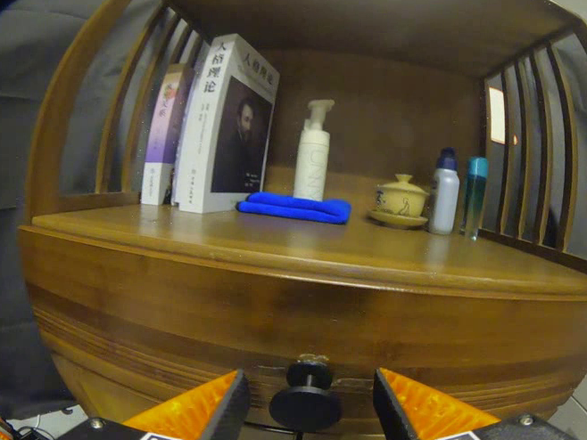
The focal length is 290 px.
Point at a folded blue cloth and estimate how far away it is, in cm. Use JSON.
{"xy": [294, 207], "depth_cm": 35.5}
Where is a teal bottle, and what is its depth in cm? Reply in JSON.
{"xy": [475, 194], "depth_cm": 38.7}
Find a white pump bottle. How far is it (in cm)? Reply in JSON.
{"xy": [313, 152], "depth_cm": 38.6}
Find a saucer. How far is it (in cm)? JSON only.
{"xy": [400, 221], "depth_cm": 37.2}
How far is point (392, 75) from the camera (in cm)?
43.2
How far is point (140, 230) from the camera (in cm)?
18.3
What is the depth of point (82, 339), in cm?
17.8
